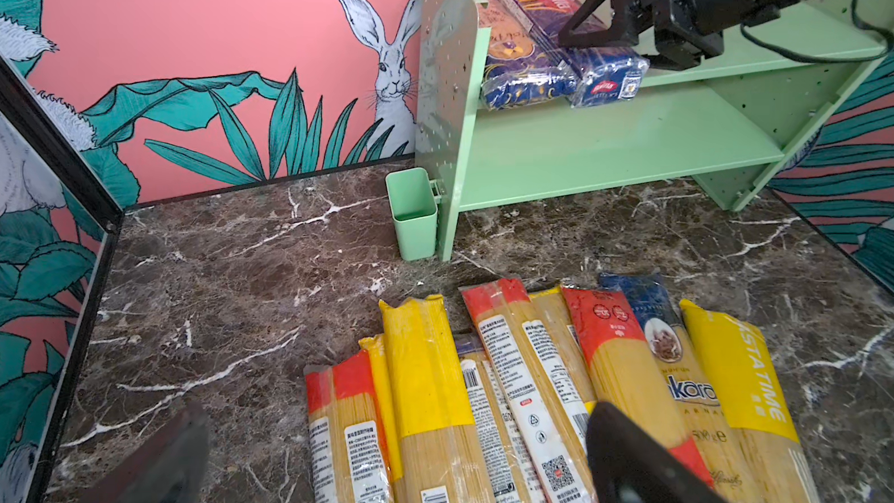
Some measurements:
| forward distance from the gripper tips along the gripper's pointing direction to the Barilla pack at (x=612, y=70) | 29.6 centimeters. |
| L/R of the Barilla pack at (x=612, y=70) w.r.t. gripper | Right. |
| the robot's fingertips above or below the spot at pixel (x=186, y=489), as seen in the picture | Above. |
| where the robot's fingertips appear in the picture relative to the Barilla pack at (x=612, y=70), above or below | Below. |
